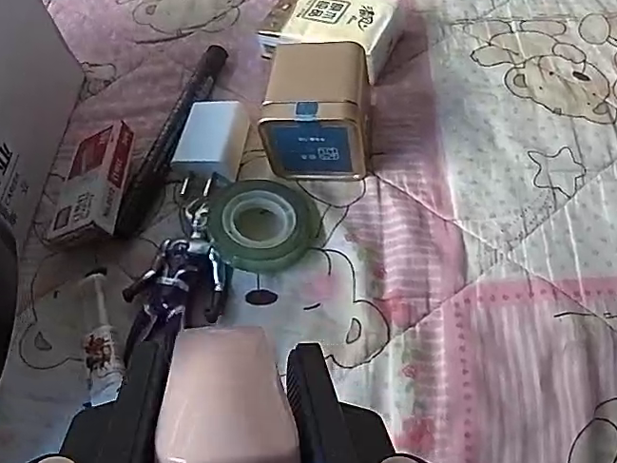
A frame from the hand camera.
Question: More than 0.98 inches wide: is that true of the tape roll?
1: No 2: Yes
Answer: 2

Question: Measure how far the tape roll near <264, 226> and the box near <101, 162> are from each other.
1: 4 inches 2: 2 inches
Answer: 1

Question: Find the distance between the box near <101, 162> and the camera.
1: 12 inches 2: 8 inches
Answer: 1

